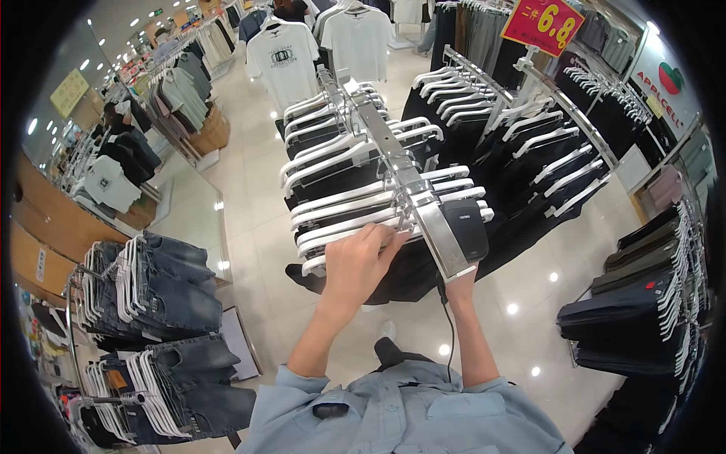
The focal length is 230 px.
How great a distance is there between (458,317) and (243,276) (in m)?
1.924

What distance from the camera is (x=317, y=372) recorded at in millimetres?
362

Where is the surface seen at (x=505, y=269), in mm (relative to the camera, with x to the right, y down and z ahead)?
(1015, 247, 1503)

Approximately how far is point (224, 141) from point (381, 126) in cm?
272.0

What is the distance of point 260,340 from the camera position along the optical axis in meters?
1.609

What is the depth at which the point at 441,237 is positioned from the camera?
236 millimetres

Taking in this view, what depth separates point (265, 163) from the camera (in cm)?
214.6

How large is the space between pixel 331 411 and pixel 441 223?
319 millimetres

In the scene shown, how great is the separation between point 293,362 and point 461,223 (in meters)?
0.360

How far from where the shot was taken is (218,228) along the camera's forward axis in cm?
179.8

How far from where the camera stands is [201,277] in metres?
1.122

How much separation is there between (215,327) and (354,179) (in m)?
1.139

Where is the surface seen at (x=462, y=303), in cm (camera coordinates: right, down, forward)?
(15.3, 11.1, 35.1)

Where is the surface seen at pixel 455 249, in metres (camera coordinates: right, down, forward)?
(0.090, 0.014, 0.231)

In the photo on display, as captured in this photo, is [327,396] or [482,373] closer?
[327,396]

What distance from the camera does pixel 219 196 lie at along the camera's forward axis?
1.924 m

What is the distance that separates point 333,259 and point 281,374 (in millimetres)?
249

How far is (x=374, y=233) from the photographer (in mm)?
303

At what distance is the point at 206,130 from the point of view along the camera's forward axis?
5.978ft
